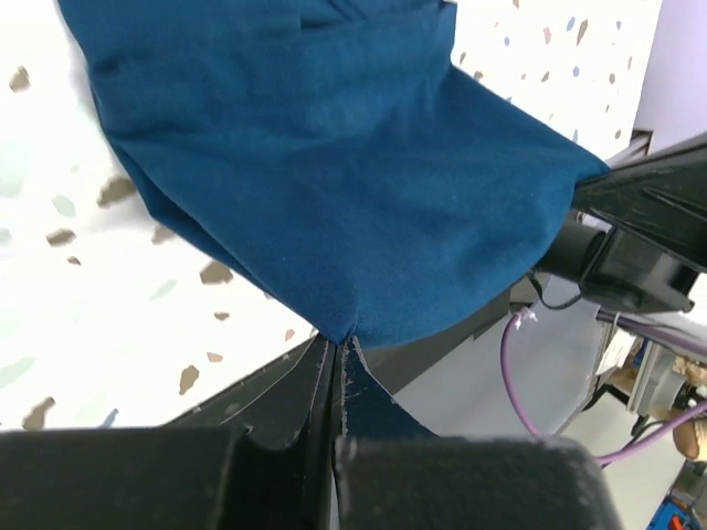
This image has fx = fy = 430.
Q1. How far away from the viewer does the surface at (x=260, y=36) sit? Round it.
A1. Around 20 cm.

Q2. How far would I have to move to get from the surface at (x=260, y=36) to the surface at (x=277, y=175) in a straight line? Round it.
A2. Roughly 7 cm in a straight line.

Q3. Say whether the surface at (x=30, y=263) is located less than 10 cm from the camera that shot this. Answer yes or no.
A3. No

